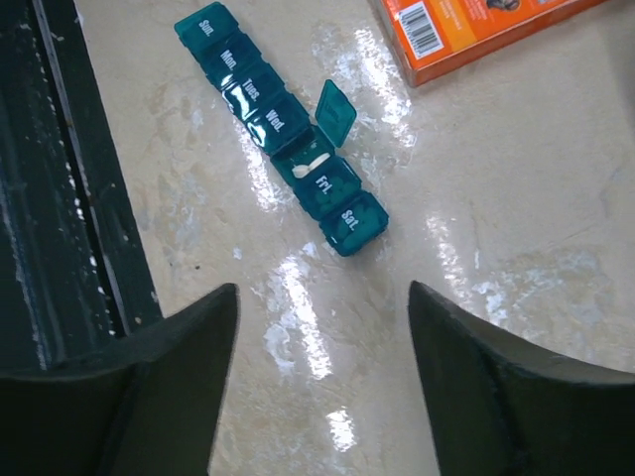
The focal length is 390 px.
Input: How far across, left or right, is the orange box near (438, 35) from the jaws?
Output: Right by 2.8 in
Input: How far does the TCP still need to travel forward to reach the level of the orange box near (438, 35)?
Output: 6.9 in
